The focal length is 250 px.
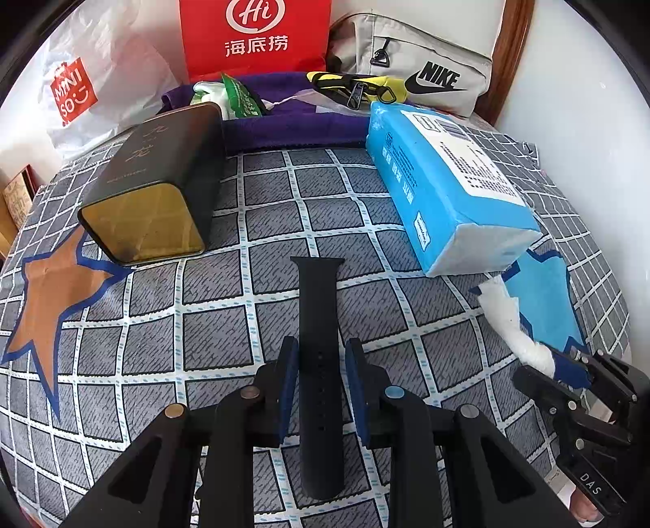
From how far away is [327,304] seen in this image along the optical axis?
0.449 ft

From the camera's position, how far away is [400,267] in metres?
0.156

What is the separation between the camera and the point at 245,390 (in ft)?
0.258

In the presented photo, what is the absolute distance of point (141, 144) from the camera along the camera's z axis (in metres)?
0.114

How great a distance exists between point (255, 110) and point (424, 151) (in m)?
0.193

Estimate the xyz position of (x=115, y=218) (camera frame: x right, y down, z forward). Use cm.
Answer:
(-11.7, -3.6, 10.3)

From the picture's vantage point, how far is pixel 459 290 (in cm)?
14.9

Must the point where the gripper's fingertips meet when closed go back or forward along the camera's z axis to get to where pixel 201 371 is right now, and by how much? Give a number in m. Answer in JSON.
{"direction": "back", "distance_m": 0.020}

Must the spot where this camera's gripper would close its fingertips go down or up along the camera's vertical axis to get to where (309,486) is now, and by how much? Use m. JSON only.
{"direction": "down", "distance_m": 0.060}

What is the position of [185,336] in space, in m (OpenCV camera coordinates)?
(-0.074, 0.029, 0.119)

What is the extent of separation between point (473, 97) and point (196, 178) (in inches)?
21.21

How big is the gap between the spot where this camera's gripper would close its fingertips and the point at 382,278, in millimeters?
55

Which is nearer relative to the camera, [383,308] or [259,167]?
[383,308]

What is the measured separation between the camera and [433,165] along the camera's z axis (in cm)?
12.7

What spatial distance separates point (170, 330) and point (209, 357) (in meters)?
0.029

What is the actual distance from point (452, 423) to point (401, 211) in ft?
0.483

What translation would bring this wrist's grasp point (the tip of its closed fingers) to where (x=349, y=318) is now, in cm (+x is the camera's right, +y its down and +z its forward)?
(1.6, -1.5, 0.4)

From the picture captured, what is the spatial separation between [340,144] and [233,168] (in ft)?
0.343

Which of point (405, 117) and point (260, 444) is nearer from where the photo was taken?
point (260, 444)

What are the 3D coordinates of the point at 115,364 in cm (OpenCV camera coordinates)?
(-12.0, 4.8, 10.2)

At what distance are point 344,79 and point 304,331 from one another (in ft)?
0.713

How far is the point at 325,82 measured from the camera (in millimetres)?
191

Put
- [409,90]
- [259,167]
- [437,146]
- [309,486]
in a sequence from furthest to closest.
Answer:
[409,90] → [259,167] → [437,146] → [309,486]

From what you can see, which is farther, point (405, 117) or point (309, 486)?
point (405, 117)

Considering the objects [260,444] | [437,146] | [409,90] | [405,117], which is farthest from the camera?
[409,90]

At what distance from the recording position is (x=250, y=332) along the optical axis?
0.125 meters

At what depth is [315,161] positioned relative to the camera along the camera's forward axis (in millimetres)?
204
